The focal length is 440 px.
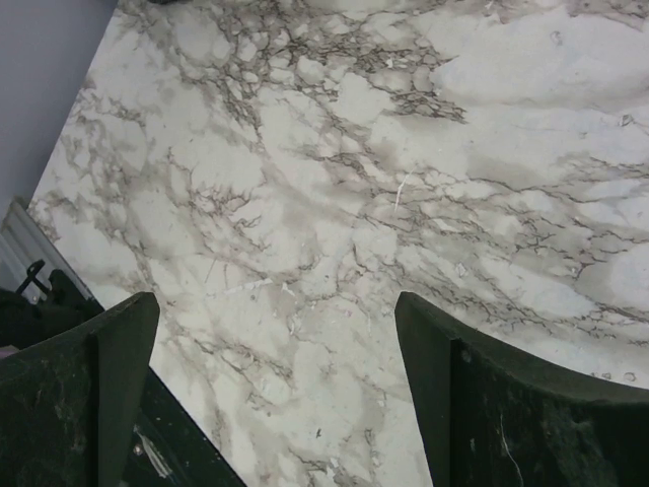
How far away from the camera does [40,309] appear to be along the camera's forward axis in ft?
1.642

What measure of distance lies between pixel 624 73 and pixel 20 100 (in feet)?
2.403

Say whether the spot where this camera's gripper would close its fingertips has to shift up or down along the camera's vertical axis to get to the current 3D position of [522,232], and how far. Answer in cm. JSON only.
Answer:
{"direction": "up", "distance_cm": 2.7}

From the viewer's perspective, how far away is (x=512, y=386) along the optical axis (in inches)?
2.96

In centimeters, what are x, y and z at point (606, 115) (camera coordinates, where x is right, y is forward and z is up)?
(19.1, 31.0, 8.7)

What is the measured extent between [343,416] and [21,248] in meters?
0.585

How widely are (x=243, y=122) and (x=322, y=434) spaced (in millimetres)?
320

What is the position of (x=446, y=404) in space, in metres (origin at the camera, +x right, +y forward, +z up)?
(0.029, 0.105, -0.038)

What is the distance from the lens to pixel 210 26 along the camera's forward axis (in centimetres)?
51.3

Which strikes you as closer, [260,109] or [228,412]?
[228,412]

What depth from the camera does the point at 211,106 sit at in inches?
19.50

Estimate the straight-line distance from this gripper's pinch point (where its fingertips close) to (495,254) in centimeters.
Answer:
23.2

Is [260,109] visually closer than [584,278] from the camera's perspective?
No

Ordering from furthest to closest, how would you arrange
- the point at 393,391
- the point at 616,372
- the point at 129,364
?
1. the point at 393,391
2. the point at 616,372
3. the point at 129,364

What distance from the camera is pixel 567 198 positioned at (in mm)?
314

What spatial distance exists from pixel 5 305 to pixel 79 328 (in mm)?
451

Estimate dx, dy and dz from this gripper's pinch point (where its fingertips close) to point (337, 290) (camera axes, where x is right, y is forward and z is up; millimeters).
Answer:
(28, 240, -22)

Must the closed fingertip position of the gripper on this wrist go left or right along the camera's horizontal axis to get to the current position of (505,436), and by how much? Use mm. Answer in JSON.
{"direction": "right", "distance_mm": 48}

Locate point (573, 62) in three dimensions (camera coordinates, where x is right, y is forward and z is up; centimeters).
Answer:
(17.7, 32.4, 12.9)

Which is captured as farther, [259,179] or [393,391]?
[259,179]

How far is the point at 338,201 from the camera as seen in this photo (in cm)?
39.9

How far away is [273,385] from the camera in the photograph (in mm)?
406

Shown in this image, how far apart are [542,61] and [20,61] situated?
0.662 meters

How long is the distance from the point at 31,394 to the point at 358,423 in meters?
0.324

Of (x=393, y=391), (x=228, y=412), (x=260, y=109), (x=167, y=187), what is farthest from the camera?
(x=167, y=187)

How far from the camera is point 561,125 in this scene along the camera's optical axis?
0.322 metres

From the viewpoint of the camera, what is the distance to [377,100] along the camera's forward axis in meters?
0.394
